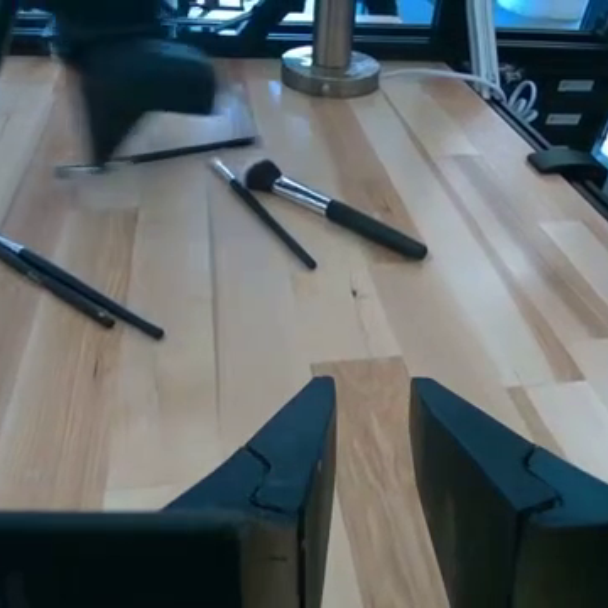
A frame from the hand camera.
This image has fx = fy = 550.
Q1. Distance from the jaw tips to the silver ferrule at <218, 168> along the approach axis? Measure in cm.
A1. About 30.6 centimeters along the axis.

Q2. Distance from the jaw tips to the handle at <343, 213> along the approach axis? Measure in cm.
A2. About 25.0 centimeters along the axis.

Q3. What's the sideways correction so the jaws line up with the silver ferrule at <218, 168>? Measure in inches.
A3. Roughly 3.5 inches left.

